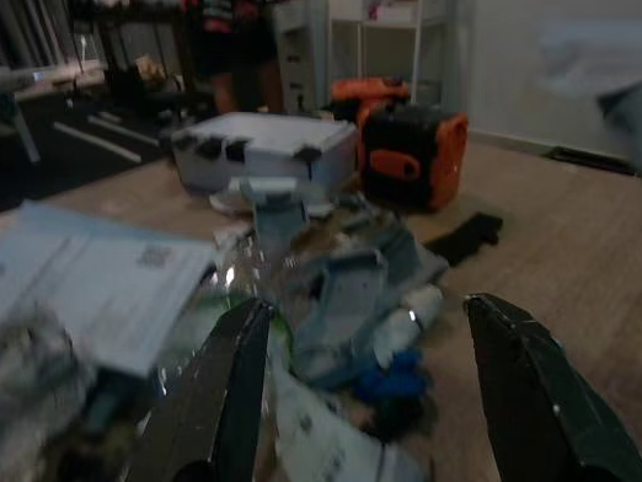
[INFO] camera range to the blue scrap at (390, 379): 10.7 in
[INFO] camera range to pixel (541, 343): 3.3 in
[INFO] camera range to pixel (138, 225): 18.8 in
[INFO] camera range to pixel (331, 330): 11.8 in
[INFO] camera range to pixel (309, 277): 13.5 in
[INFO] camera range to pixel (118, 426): 9.7 in
